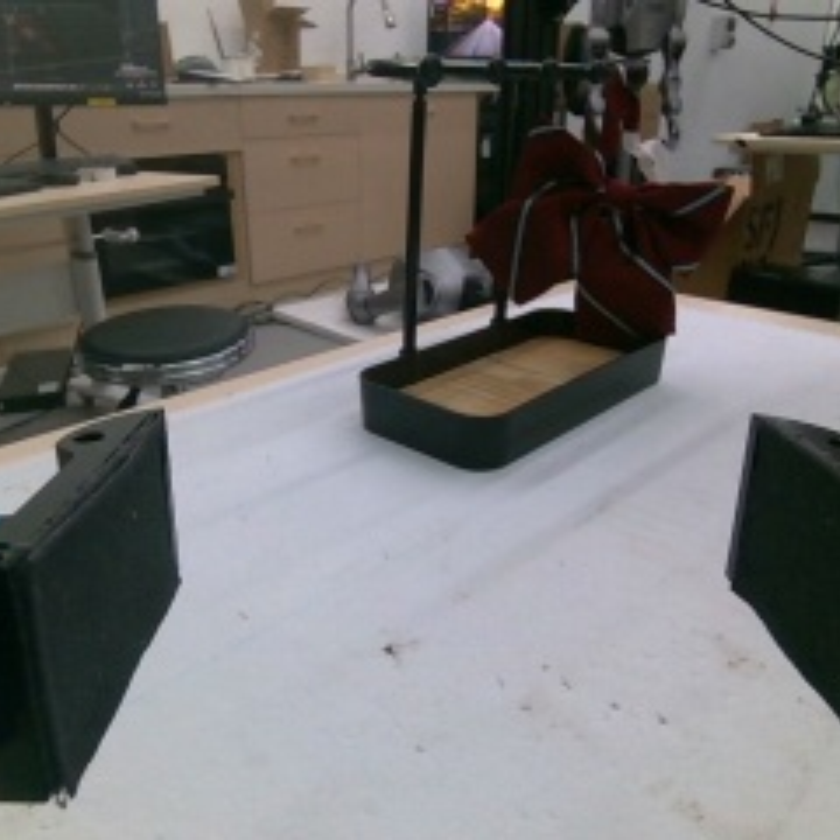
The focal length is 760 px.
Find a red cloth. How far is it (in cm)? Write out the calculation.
Location: (586, 229)
Edge pixels: (508, 199), (675, 272)
Size in pixels = sqrt((675 - 508)^2 + (272 - 199)^2) = 182 px
Actual size ≈ 11.2 cm
Depth = focal length * actual size / size in pixels = 760 * 11.2 / 182 = 46.8 cm
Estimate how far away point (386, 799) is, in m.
0.21
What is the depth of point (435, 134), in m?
3.30
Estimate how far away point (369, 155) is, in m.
3.11
